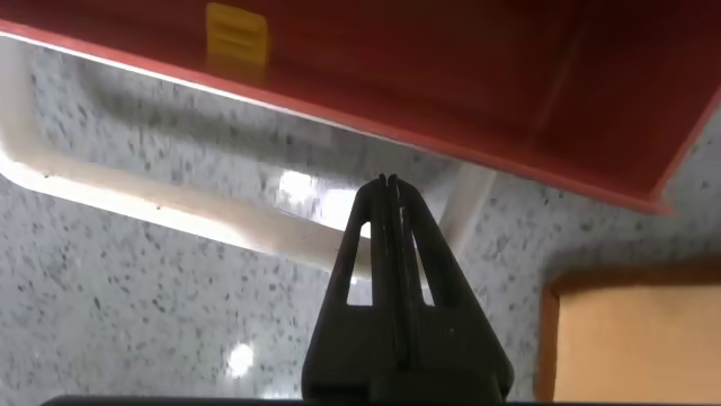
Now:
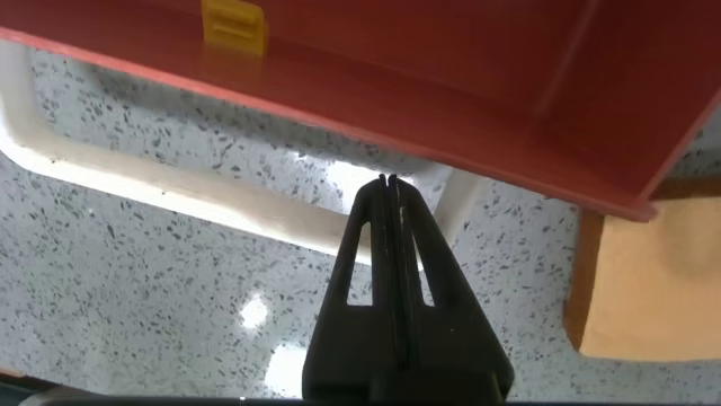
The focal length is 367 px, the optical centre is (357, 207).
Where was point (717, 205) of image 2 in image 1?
[656, 294]
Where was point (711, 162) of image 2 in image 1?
[652, 250]
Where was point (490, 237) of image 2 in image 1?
hidden
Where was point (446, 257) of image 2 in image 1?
on the gripper
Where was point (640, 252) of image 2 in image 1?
[595, 334]
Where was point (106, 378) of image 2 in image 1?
out of view
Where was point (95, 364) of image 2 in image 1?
out of view
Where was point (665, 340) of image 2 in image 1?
out of view
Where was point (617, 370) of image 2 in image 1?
out of view
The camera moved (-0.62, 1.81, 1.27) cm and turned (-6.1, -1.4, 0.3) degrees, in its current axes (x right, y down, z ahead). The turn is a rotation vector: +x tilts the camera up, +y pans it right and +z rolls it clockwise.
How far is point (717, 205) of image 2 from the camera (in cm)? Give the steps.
Same point in image 1: (656, 294)
Lens distortion: small
With the camera's turn undone = (656, 294) rotated by (6.1, 1.4, -0.3) degrees = (666, 253)
Disparity in x = 666 - 717 = -51 px
Pixels from centre = 666 - 357 = 309 px
Depth = (focal length * move right - pixels from centre * move ahead) / disparity = (367 * (-0.62) - 309 * 1.27) / (-51) = (-227.54 - 392.43) / (-51) = -619.97 / (-51) = 12.2 cm
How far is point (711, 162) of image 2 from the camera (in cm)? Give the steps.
Same point in image 1: (652, 250)
Lens distortion: small
With the camera's turn undone = (652, 250) rotated by (6.1, 1.4, -0.3) degrees = (665, 210)
Disparity in y = 210 - 162 = 48 px
Pixels from centre = 210 - 207 = 3 px
Depth = (focal length * move down - pixels from centre * move ahead) / disparity = (367 * 1.81 - 3 * 1.27) / 48 = (664.27 - 3.81) / 48 = 660.46 / 48 = 13.8 cm
